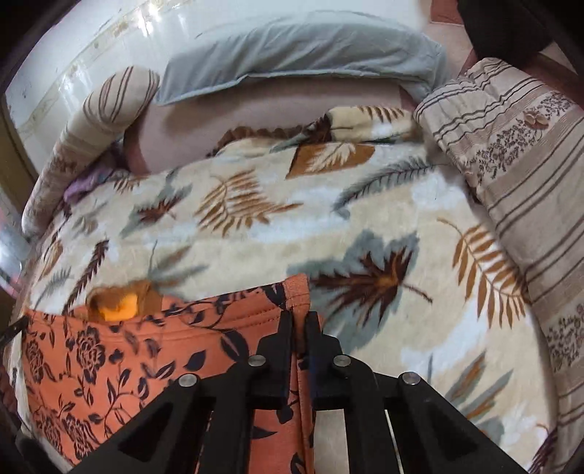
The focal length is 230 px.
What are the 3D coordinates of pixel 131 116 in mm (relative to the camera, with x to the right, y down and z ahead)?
(-369, -312, 324)

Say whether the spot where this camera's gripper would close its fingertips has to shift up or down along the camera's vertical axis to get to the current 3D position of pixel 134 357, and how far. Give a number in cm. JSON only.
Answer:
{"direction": "down", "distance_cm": 6.0}

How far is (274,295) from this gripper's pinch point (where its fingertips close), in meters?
0.029

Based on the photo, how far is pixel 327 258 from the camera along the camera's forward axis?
0.245 metres

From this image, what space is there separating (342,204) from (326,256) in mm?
84

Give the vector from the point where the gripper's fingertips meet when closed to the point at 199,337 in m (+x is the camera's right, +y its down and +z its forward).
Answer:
(-0.076, 0.026, 0.024)

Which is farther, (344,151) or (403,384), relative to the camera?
(344,151)

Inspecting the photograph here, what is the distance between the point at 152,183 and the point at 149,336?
396mm

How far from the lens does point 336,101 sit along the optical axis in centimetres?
37.2

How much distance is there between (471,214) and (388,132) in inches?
9.20

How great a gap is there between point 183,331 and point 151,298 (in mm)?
104

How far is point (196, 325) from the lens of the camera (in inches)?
6.31

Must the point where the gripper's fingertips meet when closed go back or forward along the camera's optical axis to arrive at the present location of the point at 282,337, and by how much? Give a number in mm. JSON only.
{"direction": "back", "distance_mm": 32}

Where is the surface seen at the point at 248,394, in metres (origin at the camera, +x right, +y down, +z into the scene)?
(-0.016, 0.047, 0.064)

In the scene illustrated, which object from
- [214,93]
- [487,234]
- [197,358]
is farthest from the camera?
[214,93]

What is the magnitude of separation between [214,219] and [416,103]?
1.595ft

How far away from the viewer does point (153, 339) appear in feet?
0.532

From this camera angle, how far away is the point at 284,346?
91 millimetres

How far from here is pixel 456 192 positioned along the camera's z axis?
0.270 meters

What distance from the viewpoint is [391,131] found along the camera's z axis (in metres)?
0.370

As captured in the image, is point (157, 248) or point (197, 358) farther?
point (157, 248)

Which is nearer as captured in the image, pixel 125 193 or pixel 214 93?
pixel 214 93

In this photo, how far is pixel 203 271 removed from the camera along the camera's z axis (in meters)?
0.260

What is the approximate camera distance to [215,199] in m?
0.334

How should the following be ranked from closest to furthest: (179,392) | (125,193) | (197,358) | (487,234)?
(179,392) → (197,358) → (487,234) → (125,193)

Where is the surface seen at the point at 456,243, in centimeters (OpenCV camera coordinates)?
(20.1, -1.7, 22.8)

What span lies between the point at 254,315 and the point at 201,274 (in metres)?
0.138
